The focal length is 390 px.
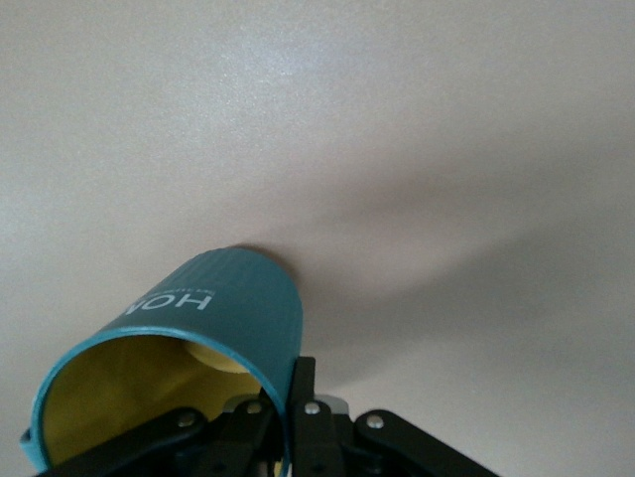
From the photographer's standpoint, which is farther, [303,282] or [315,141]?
[303,282]

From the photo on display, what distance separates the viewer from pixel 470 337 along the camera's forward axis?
0.22m

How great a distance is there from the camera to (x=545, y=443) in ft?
0.76

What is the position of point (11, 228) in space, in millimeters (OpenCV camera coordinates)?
(-187, -7, 230)

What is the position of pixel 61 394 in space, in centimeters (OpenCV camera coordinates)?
(-8.5, 5.1, 12.5)

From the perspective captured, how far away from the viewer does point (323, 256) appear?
21.4 centimetres

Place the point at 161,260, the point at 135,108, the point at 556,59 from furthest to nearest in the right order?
the point at 161,260 → the point at 135,108 → the point at 556,59

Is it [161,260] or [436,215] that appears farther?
[161,260]

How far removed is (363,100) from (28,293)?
0.777 ft

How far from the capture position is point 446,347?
0.723 ft

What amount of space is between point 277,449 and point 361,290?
0.357 feet

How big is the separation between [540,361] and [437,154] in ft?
0.43

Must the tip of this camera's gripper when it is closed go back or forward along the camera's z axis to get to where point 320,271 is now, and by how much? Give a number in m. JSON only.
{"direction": "forward", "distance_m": 0.052}

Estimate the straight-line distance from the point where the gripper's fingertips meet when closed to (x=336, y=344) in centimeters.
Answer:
6.7

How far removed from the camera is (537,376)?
219 millimetres

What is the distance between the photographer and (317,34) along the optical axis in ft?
0.60

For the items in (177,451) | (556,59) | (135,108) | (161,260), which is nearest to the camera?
(177,451)

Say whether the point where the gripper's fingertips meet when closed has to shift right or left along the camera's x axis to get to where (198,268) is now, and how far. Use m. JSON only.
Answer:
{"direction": "left", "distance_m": 0.042}

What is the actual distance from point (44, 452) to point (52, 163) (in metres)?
0.16

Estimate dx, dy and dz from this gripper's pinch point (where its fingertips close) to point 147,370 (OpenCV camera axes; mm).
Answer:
(-69, 0, 13)

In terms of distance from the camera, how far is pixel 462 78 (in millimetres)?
182

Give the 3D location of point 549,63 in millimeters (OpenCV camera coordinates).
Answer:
(106, -82, 176)

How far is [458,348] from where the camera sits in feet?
0.72

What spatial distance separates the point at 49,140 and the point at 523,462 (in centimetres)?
33.9

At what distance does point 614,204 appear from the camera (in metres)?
0.19

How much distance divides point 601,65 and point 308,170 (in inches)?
5.69

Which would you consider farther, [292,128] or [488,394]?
[488,394]
